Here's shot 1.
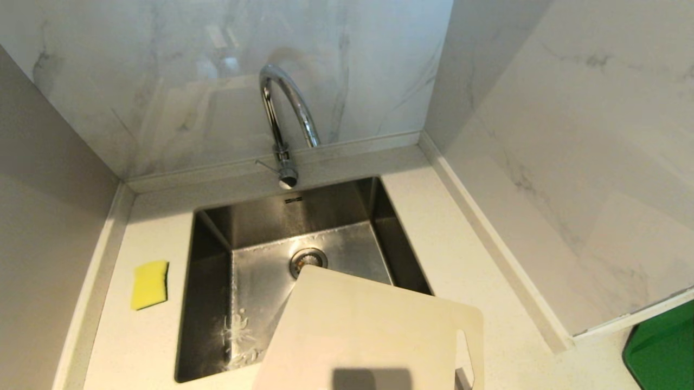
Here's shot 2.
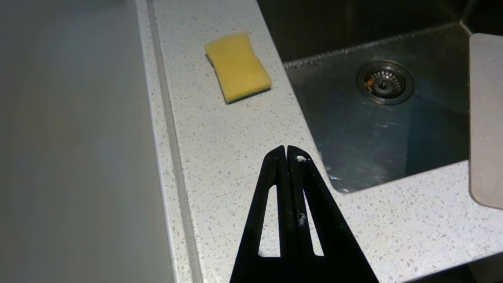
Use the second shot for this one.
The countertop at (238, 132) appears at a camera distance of 398 mm.
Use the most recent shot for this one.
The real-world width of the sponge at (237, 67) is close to 58 mm.
